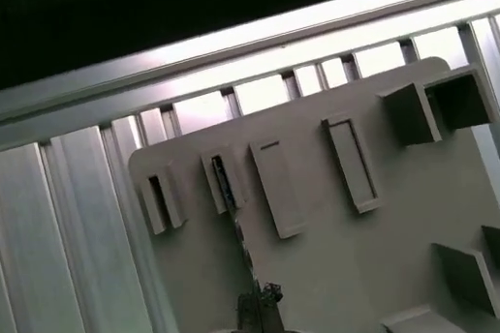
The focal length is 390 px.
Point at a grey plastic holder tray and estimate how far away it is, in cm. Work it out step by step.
Pixel: (347, 205)
Edges: (159, 264), (493, 194)
Size in the image = sqrt((493 - 159)^2 + (264 - 194)^2) = 341 px
Actual size: about 20.7 cm
Depth = focal length * actual size / size in the image = 390 * 20.7 / 341 = 23.7 cm
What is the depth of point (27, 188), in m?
0.233
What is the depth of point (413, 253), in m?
0.229
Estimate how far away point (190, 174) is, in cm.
23.0
